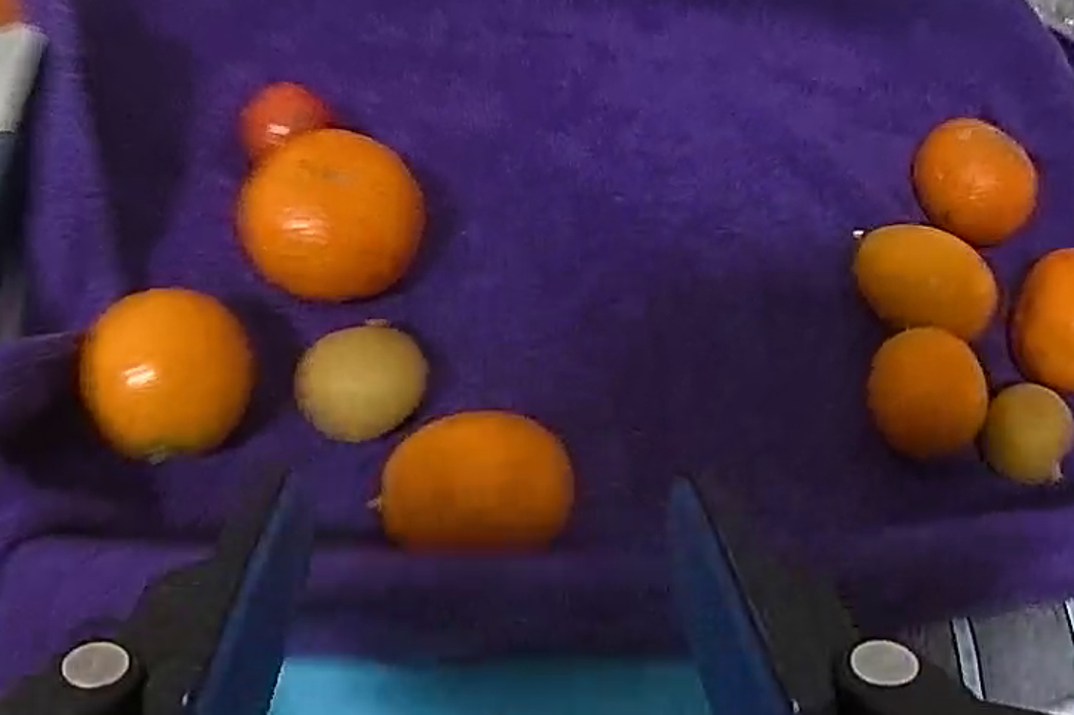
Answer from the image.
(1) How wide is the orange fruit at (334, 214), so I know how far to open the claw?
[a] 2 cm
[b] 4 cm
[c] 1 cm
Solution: b
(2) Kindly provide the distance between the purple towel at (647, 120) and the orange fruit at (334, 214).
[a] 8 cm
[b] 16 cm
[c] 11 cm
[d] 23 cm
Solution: c
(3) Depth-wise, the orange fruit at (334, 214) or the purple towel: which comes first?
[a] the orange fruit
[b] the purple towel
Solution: a
